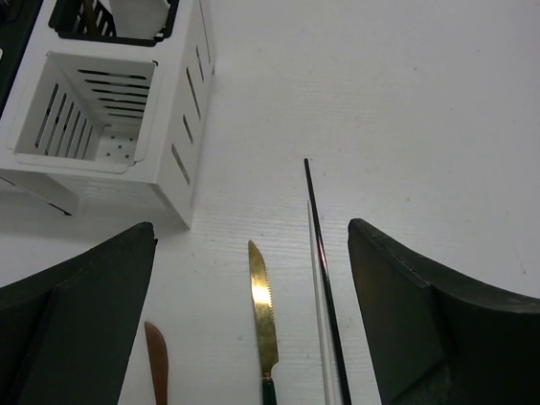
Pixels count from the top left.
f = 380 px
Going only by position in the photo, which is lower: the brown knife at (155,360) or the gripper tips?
The brown knife at (155,360).

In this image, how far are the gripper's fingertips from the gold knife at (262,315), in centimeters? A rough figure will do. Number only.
20

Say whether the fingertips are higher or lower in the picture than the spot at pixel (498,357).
Higher.

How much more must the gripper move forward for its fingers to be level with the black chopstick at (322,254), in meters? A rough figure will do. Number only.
0.09

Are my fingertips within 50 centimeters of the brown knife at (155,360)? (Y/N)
Y.

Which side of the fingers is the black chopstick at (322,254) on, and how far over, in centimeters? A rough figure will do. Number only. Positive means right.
6

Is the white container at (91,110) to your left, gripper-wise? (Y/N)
Y.

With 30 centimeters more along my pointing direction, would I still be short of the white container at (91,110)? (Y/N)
N.

